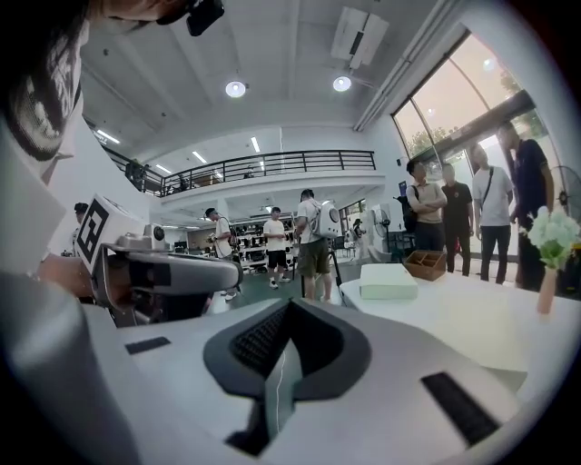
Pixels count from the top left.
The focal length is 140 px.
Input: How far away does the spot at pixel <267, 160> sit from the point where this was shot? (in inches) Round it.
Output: 161
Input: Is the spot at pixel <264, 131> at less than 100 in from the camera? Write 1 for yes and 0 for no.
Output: 0
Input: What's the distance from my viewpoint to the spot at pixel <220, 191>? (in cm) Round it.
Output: 373
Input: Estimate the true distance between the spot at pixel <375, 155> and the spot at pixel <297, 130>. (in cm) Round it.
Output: 296
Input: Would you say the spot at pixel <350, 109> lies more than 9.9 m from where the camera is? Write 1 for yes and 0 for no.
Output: 0
